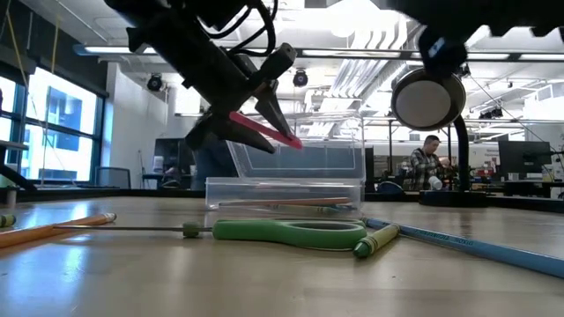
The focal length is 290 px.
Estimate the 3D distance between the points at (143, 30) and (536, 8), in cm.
36.2
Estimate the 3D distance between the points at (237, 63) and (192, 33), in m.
0.066
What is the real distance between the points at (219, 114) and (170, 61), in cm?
8.3
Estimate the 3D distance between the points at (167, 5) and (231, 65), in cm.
11.2
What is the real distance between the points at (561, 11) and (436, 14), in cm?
9.8
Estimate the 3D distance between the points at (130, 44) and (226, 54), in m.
0.107
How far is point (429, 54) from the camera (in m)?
0.323
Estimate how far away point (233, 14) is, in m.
0.335
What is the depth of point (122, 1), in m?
0.319
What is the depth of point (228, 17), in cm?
33.0
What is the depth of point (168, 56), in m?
0.322
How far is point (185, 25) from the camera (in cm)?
31.3
